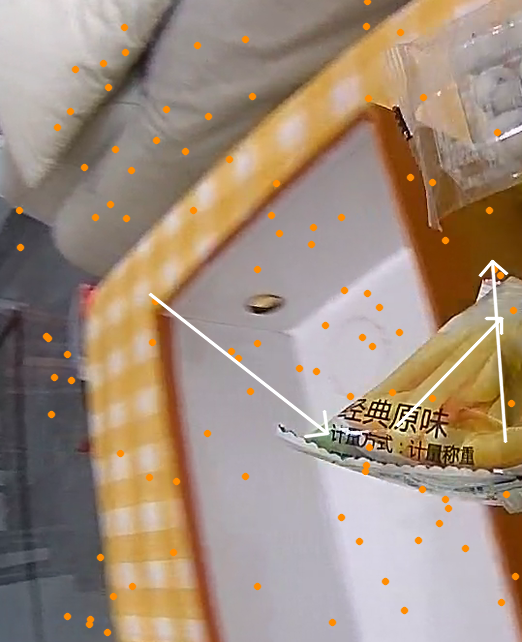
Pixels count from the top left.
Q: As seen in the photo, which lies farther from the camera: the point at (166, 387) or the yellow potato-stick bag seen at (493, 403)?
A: The point at (166, 387).
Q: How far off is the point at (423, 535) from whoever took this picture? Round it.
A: 40 centimetres.
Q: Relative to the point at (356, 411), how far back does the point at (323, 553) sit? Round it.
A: 30 centimetres.
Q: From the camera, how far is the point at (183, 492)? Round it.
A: 41 centimetres.
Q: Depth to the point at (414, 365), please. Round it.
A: 14 centimetres.
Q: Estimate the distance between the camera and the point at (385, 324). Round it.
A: 45 centimetres.
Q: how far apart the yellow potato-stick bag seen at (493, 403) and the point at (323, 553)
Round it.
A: 34 centimetres.
